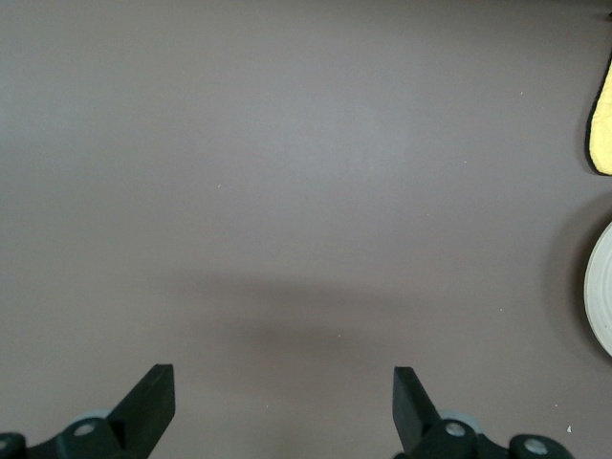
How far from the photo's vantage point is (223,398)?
0.589m

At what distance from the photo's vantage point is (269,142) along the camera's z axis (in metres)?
0.552

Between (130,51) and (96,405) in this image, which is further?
(96,405)

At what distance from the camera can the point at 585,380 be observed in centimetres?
57.7

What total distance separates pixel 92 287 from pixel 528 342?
68.9 cm

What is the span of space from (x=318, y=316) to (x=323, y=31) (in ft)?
1.396

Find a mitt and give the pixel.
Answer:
(602, 125)

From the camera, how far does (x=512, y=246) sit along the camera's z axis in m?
0.561

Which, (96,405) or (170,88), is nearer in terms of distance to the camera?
(170,88)

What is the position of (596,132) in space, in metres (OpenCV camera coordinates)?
(0.415, -0.146, 0.530)

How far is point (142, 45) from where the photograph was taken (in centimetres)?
54.5

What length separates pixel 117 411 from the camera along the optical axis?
4.53 inches

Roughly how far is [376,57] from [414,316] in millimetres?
393

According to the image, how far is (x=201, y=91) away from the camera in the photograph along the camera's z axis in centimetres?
54.9

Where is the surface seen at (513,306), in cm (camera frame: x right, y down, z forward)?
(31.7, 11.3, 56.9)

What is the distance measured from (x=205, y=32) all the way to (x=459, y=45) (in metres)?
0.373

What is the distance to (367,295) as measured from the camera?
1.865 feet
